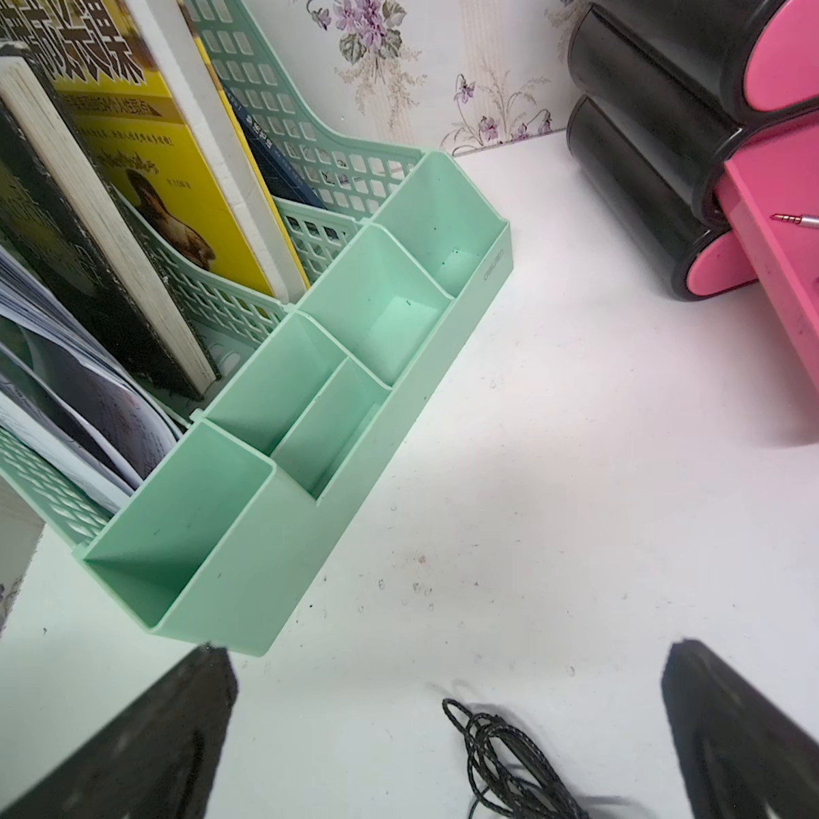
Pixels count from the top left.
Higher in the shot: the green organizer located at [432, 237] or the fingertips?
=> The green organizer located at [432, 237].
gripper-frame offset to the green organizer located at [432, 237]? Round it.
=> Left 1 in, up 1 in, forward 13 in.
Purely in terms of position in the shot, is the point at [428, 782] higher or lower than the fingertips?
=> Lower.
